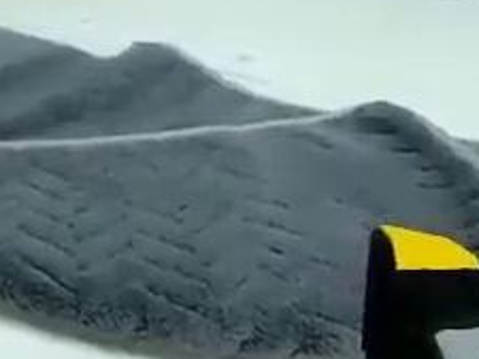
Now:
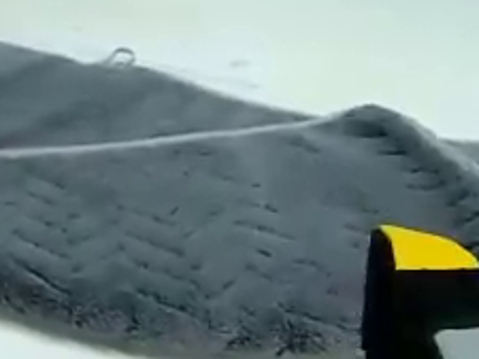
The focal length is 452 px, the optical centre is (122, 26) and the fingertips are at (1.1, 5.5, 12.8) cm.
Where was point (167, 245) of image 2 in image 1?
[176, 241]
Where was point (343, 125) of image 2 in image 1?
[353, 121]
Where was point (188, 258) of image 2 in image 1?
[199, 255]
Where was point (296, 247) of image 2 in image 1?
[310, 245]
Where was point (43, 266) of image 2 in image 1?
[49, 263]
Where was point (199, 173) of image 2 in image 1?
[208, 168]
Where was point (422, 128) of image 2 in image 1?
[433, 126]
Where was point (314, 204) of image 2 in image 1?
[327, 202]
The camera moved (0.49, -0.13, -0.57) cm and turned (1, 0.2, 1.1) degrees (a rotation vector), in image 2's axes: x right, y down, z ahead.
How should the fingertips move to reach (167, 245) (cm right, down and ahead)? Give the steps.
Match in image 1: (176, 241)
Lens distortion: too large to triangulate
Depth by eye ≈ 17.4 cm
Right of the camera ≈ 1.9 cm
Down from the camera ≈ 9.3 cm
From the fingertips = (right, down, depth) - fingertips = (1.9, 9.3, 17.4) - (1.1, 5.5, 12.8) = (0.8, 3.8, 4.6) cm
Between the fingers? no
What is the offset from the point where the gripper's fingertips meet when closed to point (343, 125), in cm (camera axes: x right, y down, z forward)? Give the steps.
Match in image 1: (353, 121)
Lens distortion: too large to triangulate
Depth by eye ≈ 24.5 cm
Right of the camera ≈ 13.3 cm
Down from the camera ≈ 6.0 cm
From the fingertips = (right, down, depth) - fingertips = (13.3, 6.0, 24.5) - (1.1, 5.5, 12.8) = (12.2, 0.5, 11.7) cm
Between the fingers? no
